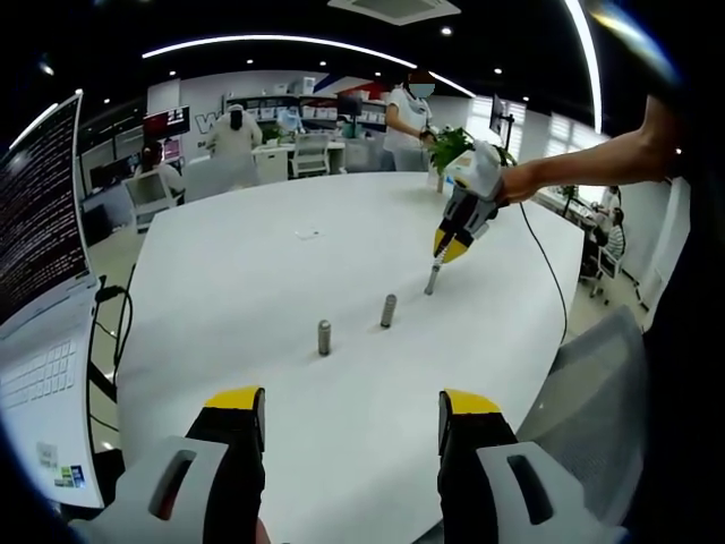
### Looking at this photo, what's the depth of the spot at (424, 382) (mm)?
283

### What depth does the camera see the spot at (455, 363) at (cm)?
30.8

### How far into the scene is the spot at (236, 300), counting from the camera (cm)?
37.8

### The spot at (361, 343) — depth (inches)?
13.0

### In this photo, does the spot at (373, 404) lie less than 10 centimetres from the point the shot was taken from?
No

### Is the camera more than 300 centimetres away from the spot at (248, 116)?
No

